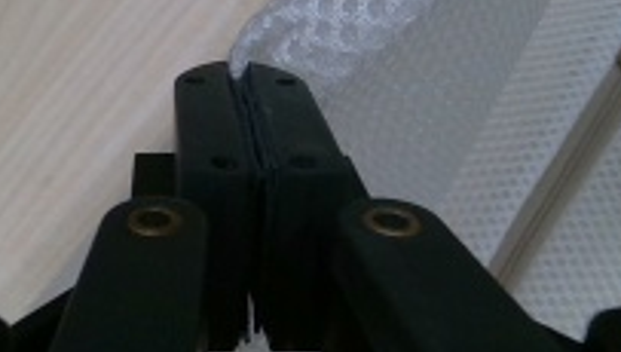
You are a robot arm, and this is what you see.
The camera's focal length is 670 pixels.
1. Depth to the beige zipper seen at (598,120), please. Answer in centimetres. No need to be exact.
25 centimetres
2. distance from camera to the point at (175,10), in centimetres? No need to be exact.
26 centimetres
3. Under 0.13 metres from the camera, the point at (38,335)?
yes
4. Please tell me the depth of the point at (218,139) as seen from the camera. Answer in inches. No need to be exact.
4 inches
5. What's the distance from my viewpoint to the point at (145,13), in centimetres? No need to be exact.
26 centimetres
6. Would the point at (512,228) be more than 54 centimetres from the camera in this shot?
no
